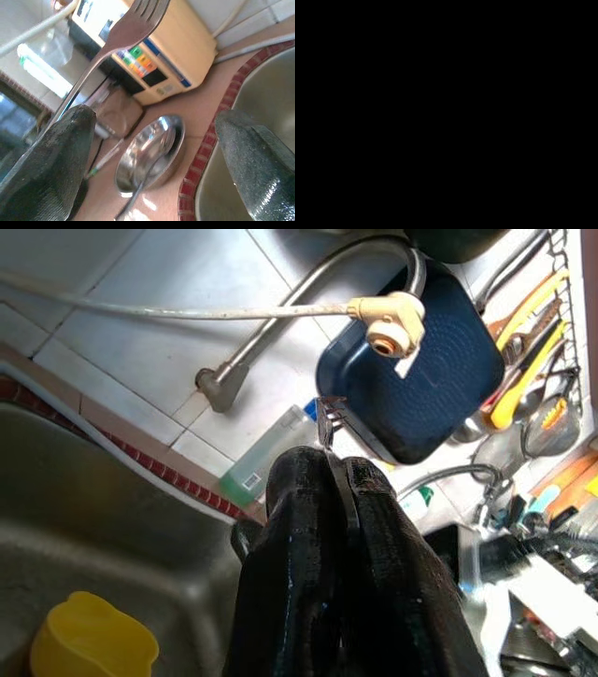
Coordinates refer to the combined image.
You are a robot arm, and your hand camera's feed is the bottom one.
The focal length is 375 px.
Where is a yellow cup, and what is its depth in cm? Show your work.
Position in the image: (92, 640)
Opposite edges: (36, 634), (153, 634)
Size in the image = 153 − 36 = 117 px
Actual size ≈ 10.6 cm
Depth = focal length × actual size / size in the image = 375 × 10.6 / 117 = 34.0 cm
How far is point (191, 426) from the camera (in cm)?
53.6
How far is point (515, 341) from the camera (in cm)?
68.9
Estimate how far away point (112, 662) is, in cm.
32.3
